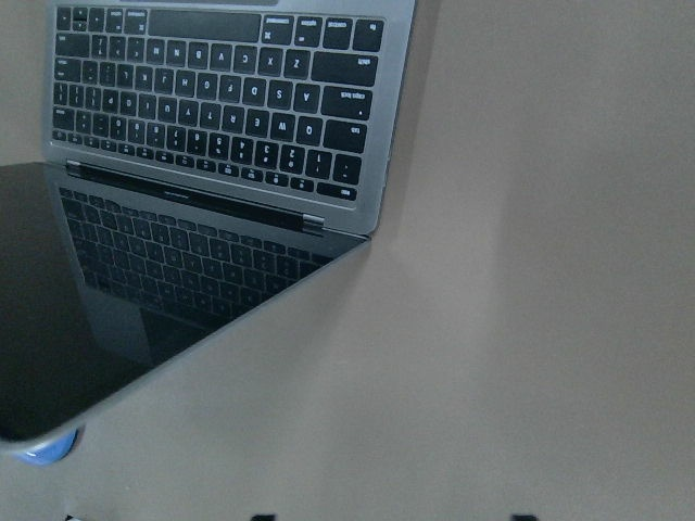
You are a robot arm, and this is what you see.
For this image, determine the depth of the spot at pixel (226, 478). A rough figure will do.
about 38 centimeters
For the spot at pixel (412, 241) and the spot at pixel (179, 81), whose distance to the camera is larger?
the spot at pixel (179, 81)
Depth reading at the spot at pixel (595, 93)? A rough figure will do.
about 24 centimeters
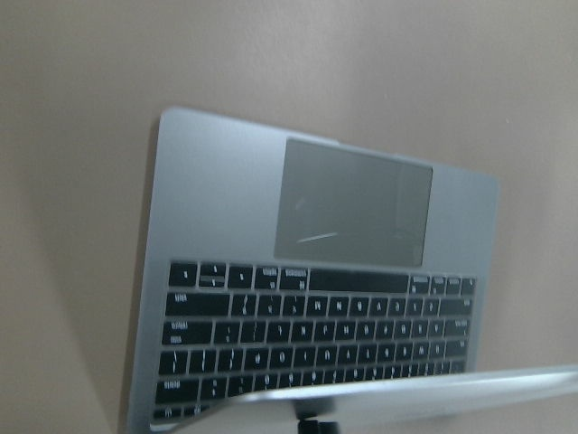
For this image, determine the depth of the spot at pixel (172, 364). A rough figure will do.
about 27 centimeters
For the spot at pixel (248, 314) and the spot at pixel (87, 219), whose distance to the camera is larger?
the spot at pixel (248, 314)
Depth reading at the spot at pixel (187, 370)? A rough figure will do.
about 27 centimeters
